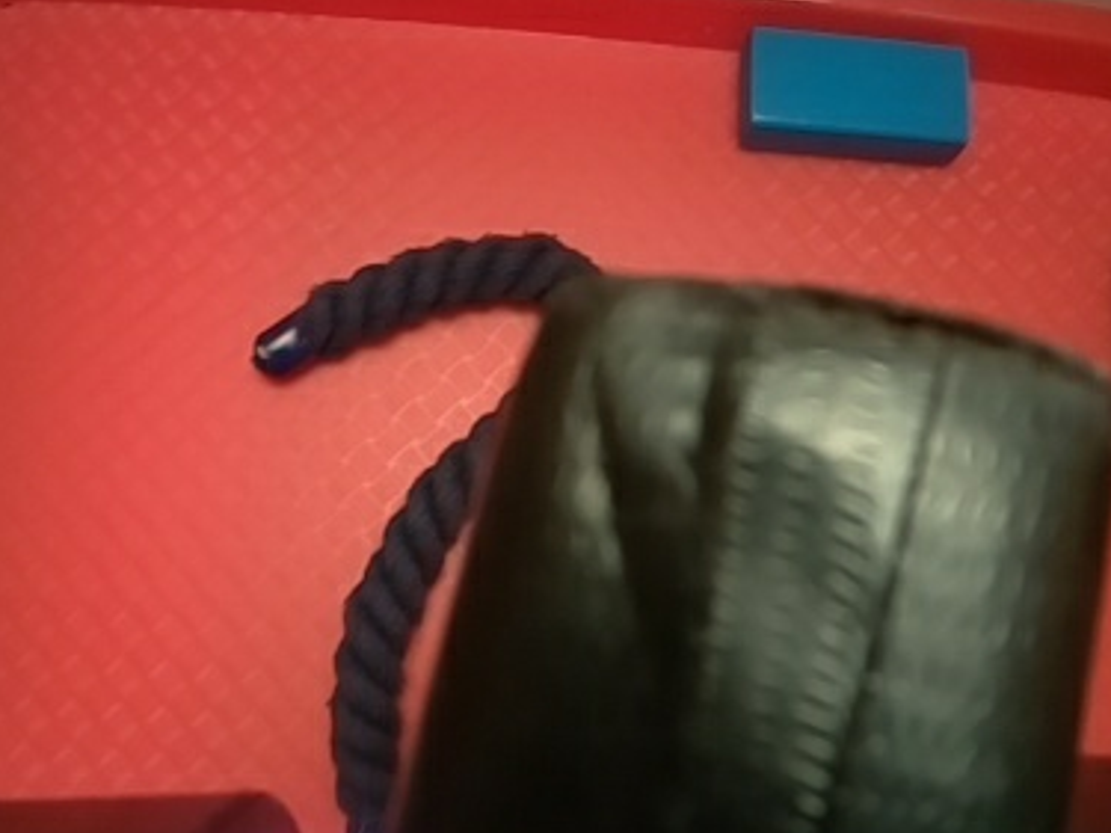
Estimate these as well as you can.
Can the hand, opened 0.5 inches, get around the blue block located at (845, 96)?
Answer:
nope
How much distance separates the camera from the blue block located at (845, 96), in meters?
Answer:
0.26
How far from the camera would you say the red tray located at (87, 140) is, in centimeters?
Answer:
26
